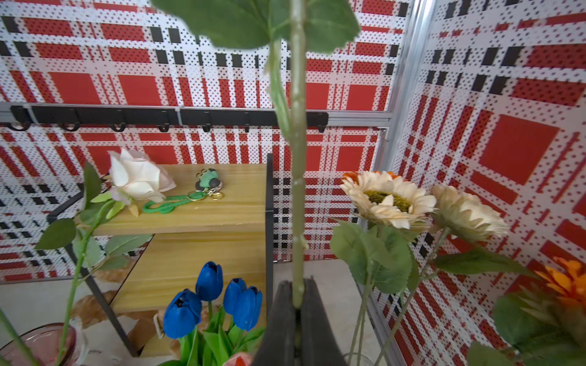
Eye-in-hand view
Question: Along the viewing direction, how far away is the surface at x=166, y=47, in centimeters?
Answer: Estimated at 39.2 cm.

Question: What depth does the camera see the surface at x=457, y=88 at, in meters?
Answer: Roughly 0.357 m from the viewpoint.

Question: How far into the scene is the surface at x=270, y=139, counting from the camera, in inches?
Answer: 20.2 in or so.

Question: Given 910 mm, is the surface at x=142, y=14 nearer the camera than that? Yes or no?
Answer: Yes

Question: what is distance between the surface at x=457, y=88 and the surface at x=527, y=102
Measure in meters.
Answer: Around 0.111 m, point to point.

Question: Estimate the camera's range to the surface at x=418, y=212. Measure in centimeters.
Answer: Approximately 19.6 cm.

